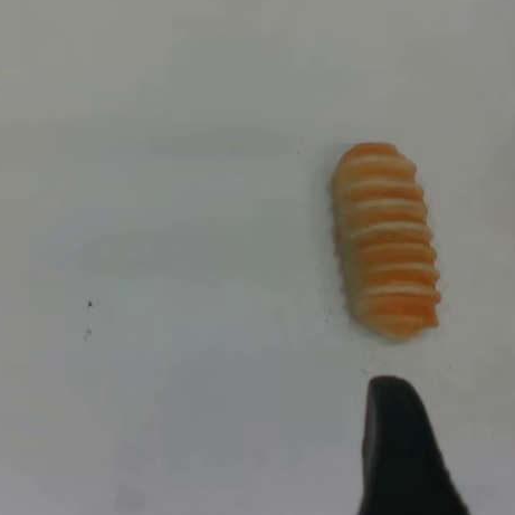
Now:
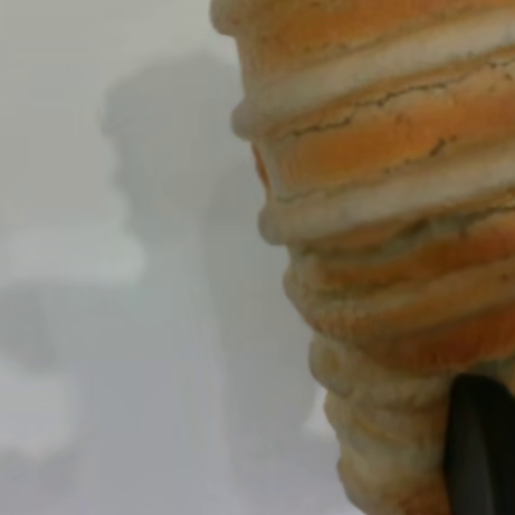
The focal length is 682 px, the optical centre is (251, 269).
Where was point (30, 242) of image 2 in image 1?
[263, 169]
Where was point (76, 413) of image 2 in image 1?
[270, 249]
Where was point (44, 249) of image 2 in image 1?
[268, 173]
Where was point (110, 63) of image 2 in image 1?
[315, 99]
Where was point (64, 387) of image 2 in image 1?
[267, 236]
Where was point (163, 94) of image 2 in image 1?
[339, 116]
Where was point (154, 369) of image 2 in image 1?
[313, 238]
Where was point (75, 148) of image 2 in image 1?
[292, 133]
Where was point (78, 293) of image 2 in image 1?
[281, 195]
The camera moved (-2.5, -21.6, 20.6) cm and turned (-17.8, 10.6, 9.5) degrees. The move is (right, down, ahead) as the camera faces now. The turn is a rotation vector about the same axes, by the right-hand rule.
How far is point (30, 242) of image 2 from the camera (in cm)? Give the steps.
Same point in image 1: (263, 169)
Lens distortion: small
Corrected for the turn = (263, 169) rotated by (17.8, -10.6, -9.5) degrees = (92, -59)
Parallax in y = -59 − 242 = -301 px
Pixels from centre = -59 − 269 = -328 px
Depth = (focal length × move down − pixels from centre × move ahead) / parallax = (682 × (-21.6) − (-328) × 20.6) / (-301) = (-14731.2 − (-6756.8)) / (-301) = -7974.4 / (-301) = 26.5 cm
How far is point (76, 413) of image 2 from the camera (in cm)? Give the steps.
Same point in image 1: (270, 249)
Lens distortion: small
Corrected for the turn = (270, 249) rotated by (17.8, -10.6, -9.5) degrees = (117, 34)
Parallax in y = 34 − 413 = -379 px
Pixels from centre = 34 − 269 = -235 px
Depth = (focal length × move down − pixels from centre × move ahead) / parallax = (682 × (-21.6) − (-235) × 20.6) / (-379) = (-14731.2 − (-4841)) / (-379) = -9890.2 / (-379) = 26.1 cm
